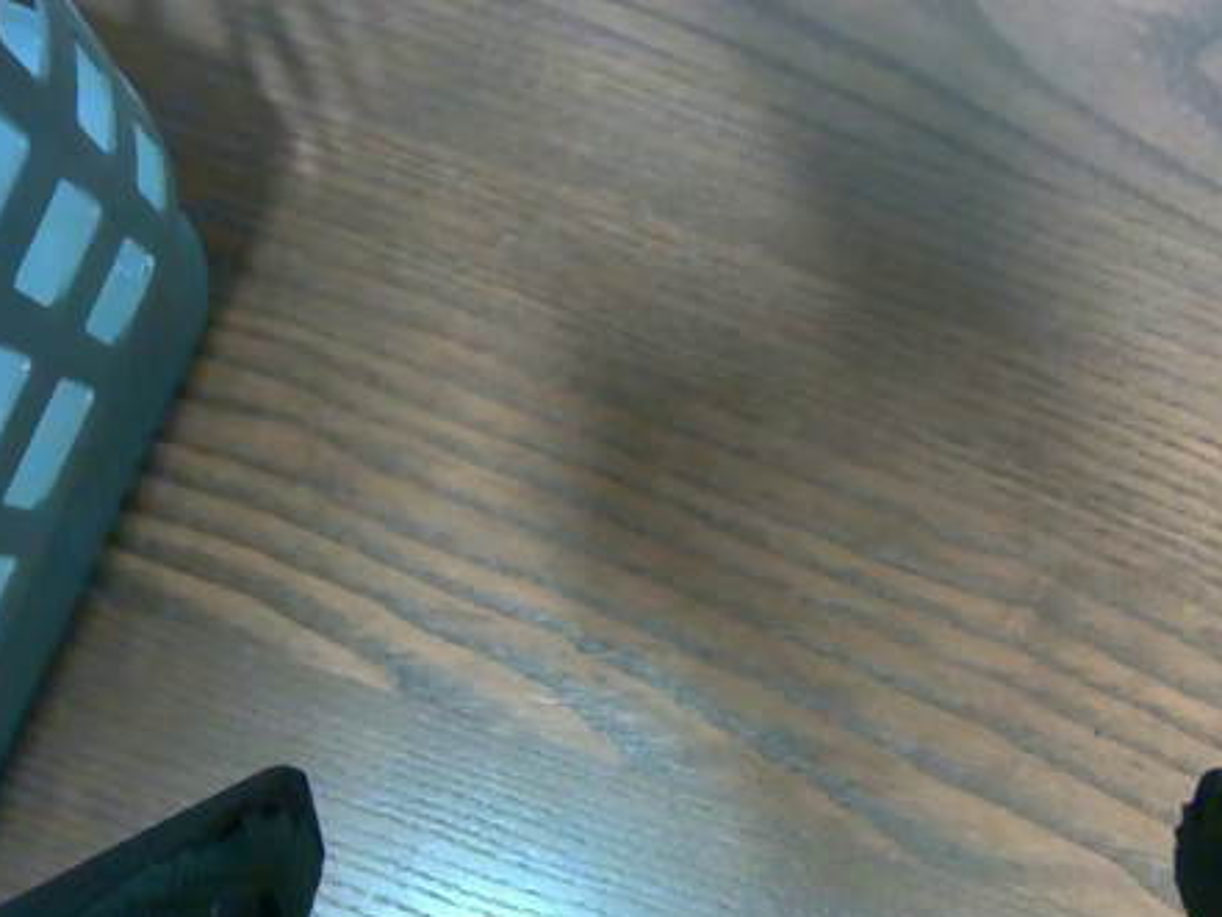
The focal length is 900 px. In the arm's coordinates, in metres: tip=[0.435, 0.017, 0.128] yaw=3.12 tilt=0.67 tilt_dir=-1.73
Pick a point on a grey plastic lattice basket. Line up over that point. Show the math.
Grey plastic lattice basket: pixel (29, 259)
Where the gripper would land: (684, 739)
Gap right in the picture ≈ -0.119 m
Gap up in the picture ≈ 0.085 m
Picture right, in the arm's axes = (cos(yaw), sin(yaw)) = (cos(3.12), sin(3.12)) = (-1.000, 0.022)
Picture up, in the arm's axes = (-sin(yaw), cos(yaw)) = (-0.022, -1.000)
Move = gap right × picture right + gap up × picture up = -0.119 × (-1.000, 0.022) + 0.085 × (-0.022, -1.000) = (0.117, -0.088) m
Target = tip + move = (0.435, 0.017) + (0.117, -0.088) = (0.552, -0.071) m
Length of the move = √(0.117² + (-0.088)²) = 0.146 m
Lined up to begin with (within 0.02 m)? 0.146 ≥ 0.02, so no
